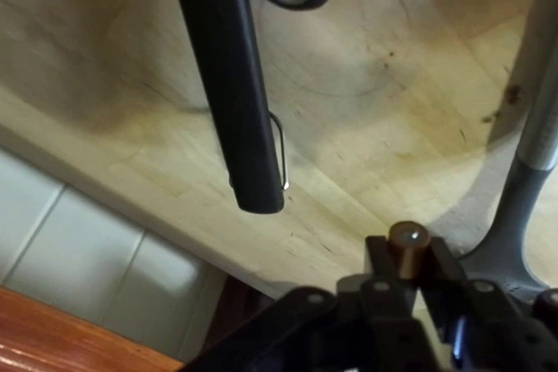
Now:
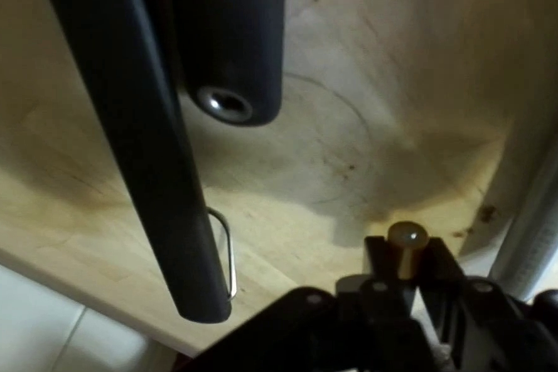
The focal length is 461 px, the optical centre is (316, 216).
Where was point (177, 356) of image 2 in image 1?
[227, 279]
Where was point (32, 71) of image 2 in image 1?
out of view
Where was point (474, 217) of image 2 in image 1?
[502, 99]
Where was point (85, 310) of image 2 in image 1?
[144, 235]
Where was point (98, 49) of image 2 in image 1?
out of view
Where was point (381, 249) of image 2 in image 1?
on the gripper
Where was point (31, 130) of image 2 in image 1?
[112, 38]
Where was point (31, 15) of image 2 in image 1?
out of view
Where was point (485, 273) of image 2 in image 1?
[511, 161]
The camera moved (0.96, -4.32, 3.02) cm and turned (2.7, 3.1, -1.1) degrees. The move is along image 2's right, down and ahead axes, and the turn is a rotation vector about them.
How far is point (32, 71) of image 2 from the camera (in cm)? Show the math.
Same point in image 1: out of view, so can't triangulate
Depth by eye ≈ 16.9 cm
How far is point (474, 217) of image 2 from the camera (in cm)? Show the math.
Same point in image 1: (502, 99)
Lens distortion: small
Without the rotation = (502, 99) rotated by (-2.7, -3.1, 1.1) degrees = (474, 127)
Shift in y = 127 − 217 = -90 px
Pixels from centre = 127 − 216 = -89 px
Depth = (focal length × move down − pixels from centre × move ahead) / shift = (461 × (-4.32) − (-89) × 3.02) / (-90) = (-1991.52 − (-268.78)) / (-90) = -1722.74 / (-90) = 19.1 cm
